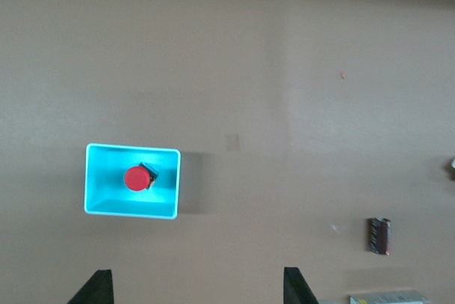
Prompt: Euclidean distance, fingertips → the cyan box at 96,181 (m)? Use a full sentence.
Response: Measured at the fingertips, my distance to the cyan box at 96,181 is 0.367 m.

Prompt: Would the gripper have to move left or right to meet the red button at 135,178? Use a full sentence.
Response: To reach the red button at 135,178, the hand has to go left.

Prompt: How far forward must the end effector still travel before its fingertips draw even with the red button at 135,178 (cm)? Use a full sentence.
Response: The fingertips would draw even with the red button at 135,178 after a forward move of 27.9 cm.

